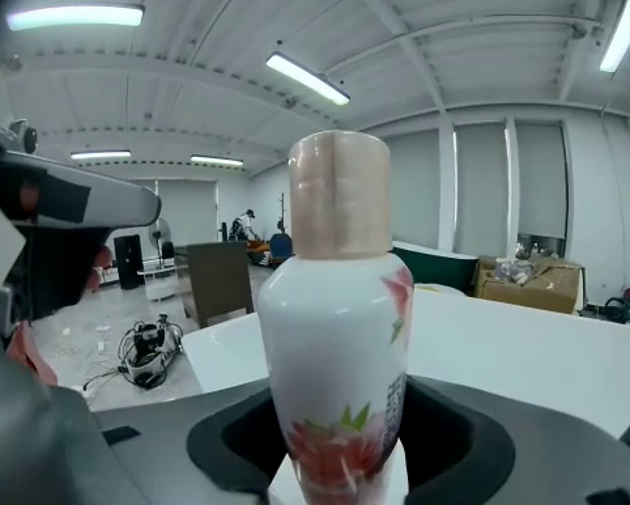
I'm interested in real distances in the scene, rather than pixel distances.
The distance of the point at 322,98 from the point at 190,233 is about 15.8 feet.
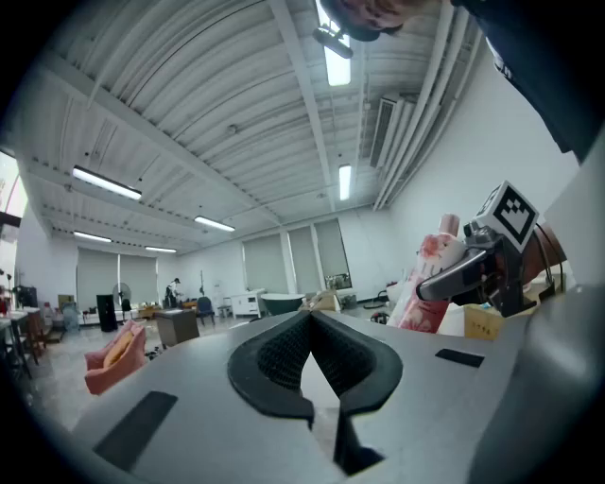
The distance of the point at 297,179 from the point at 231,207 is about 5.9 feet.
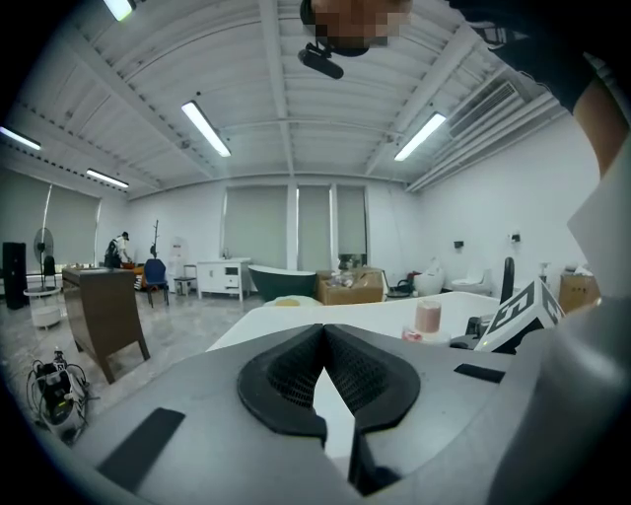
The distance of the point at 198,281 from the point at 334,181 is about 12.2 feet.
